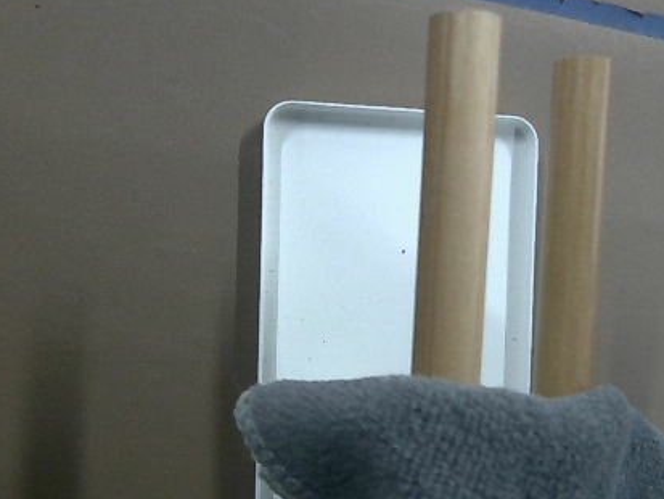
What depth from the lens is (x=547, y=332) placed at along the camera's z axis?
19.4 centimetres

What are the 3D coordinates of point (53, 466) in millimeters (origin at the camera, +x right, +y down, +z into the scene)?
(-99, 77, 274)

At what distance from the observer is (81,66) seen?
27.5cm

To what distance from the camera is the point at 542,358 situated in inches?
7.68

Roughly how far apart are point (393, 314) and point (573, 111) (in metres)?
0.125

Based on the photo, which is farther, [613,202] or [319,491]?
[613,202]

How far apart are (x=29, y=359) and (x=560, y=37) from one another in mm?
236

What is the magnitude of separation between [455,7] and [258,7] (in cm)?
7.7

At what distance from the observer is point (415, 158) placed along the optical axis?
0.291 metres

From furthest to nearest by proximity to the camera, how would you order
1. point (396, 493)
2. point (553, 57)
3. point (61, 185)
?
point (553, 57) → point (61, 185) → point (396, 493)

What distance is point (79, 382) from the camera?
275 millimetres

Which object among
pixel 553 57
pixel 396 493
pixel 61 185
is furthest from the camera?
pixel 553 57

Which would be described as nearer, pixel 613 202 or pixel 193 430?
pixel 193 430

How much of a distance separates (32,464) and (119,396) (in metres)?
0.037

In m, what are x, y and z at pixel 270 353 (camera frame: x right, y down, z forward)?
(-0.023, 0.039, 0.283)

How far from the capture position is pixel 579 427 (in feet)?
0.490

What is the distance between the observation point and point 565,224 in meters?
0.189

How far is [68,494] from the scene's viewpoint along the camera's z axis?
0.274 m

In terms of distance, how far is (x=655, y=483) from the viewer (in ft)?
0.537

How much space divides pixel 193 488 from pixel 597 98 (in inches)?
7.77

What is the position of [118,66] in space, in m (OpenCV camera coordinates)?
(-0.076, -0.065, 0.276)

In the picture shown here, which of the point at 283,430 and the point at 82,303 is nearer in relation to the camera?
the point at 283,430

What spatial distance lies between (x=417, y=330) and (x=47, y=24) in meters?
0.189
